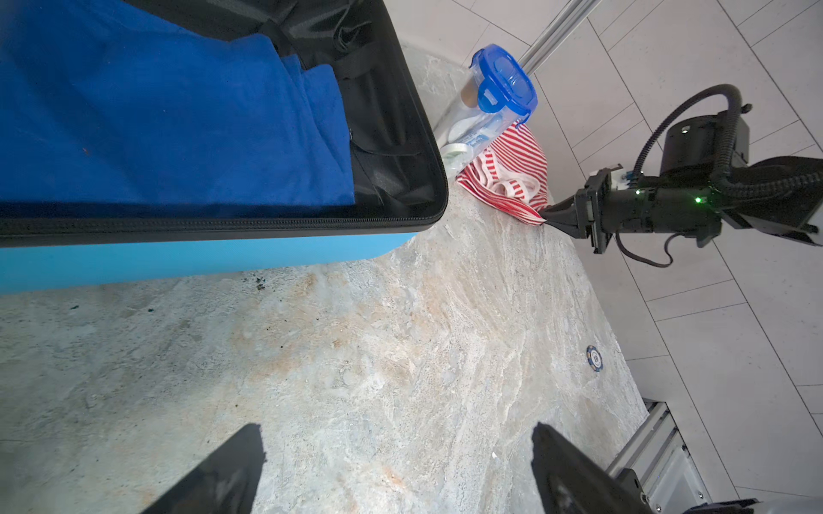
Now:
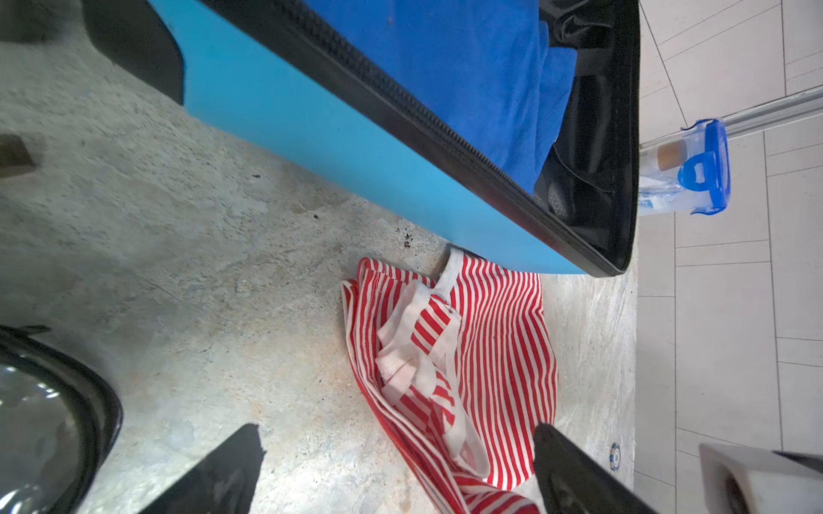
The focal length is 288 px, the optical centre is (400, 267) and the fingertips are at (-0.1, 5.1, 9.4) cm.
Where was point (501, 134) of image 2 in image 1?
[293, 159]
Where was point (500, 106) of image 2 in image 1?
[280, 139]
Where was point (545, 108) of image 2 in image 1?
[325, 119]
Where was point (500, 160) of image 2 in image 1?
[300, 183]
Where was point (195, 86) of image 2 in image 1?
out of view
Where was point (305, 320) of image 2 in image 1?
[172, 398]
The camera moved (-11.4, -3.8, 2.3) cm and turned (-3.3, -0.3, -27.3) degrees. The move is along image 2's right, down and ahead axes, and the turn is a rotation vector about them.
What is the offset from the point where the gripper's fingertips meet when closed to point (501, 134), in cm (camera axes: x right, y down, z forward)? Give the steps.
Match in image 1: (293, 159)
Lens distortion: small
Corrected for the turn = (293, 159) rotated by (3.3, 0.3, 27.3) degrees = (359, 102)
Parallax in x = 359 - 501 = -142 px
Pixels from centre = 359 - 400 = -41 px
Depth = (focal length * move right - pixels from centre * move ahead) / parallax = (288 * (-11.4) - (-41) * 2.3) / (-142) = (-3283.2 - (-94.3)) / (-142) = -3188.9 / (-142) = 22.5 cm
Right of the camera: about 7.9 cm
Down from the camera: about -9.7 cm
From the fingertips = (right, down, depth) - fingertips = (7.9, -9.7, 22.5) - (-0.1, 5.1, 9.4) = (8.0, -14.8, 13.1) cm
Between the fingers? no
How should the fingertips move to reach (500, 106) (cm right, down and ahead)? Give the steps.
Match in image 1: (280, 139)
Lens distortion: small
Corrected for the turn = (280, 139) rotated by (3.3, 0.3, 27.3) degrees = (356, 77)
Parallax in x = 356 - 500 = -144 px
Pixels from centre = 356 - 400 = -44 px
Depth = (focal length * move right - pixels from centre * move ahead) / parallax = (288 * (-11.4) - (-44) * 2.3) / (-144) = (-3283.2 - (-101.2)) / (-144) = -3182 / (-144) = 22.1 cm
Right of the camera: about 7.7 cm
Down from the camera: about -11.6 cm
From the fingertips = (right, down, depth) - fingertips = (7.7, -11.6, 22.1) - (-0.1, 5.1, 9.4) = (7.8, -16.7, 12.7) cm
Between the fingers? no
